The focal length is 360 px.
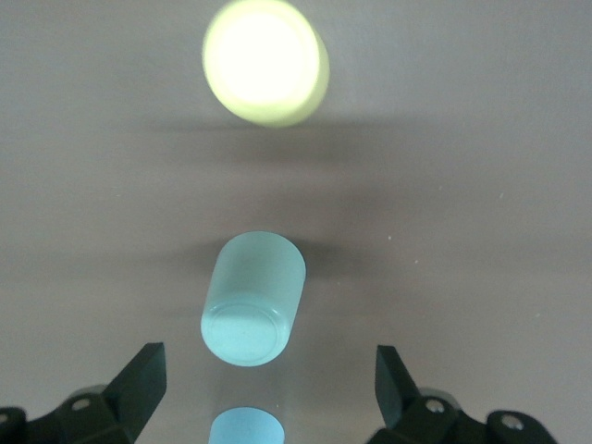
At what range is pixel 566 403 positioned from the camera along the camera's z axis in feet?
1.13

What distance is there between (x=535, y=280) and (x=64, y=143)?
1.291 feet

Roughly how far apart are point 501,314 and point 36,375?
17.29 inches

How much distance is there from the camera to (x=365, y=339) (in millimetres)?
323

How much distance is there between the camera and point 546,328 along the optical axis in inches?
12.44

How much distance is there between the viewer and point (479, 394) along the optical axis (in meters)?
0.34

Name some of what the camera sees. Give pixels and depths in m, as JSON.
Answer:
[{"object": "yellow cup", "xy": [265, 60], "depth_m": 0.166}]

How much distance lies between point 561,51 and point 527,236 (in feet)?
0.44

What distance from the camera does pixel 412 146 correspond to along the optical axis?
26.4 centimetres

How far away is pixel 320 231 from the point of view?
0.29 m

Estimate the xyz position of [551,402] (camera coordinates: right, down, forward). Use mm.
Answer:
(246, 174, 344)

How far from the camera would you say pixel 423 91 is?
0.824 ft

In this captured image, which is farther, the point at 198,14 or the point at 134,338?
the point at 134,338

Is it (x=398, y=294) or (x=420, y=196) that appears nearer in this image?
(x=420, y=196)

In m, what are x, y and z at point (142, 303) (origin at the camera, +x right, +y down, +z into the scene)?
(-0.137, 0.071, 0.315)

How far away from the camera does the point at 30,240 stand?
29.6 cm

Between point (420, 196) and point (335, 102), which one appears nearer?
point (335, 102)

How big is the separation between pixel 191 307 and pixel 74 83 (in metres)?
0.20
